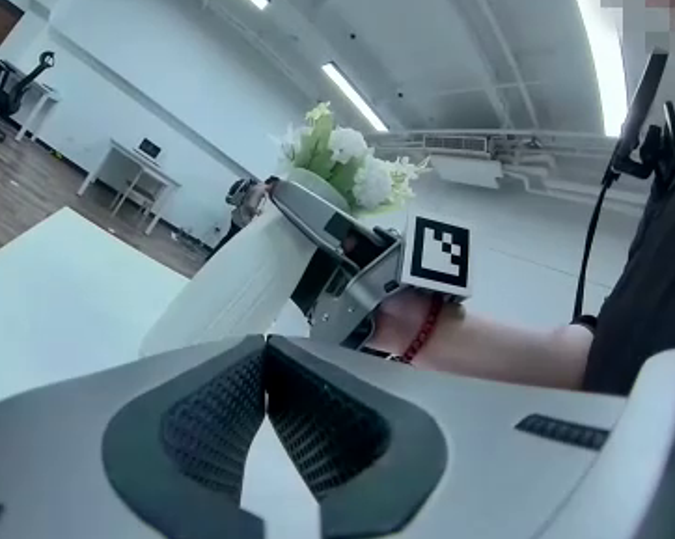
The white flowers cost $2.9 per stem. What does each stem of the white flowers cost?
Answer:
Each stem costs $2.9.
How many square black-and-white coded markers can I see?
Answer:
There is one black-and-white coded marker.
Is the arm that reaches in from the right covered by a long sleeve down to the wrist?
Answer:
No, the forearm is bare.
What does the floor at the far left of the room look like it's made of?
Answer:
It looks like wood or wood-effect planks.
what is distance of the spot at (x=138, y=82) to the camera
Use feet. Leave out the unit.
Answer:
8.4
Distance from camera to the spot at (x=414, y=120) minus distance to the vase at (x=235, y=284): what is it? Use feet. Leave out the unit.
Answer:
12.2
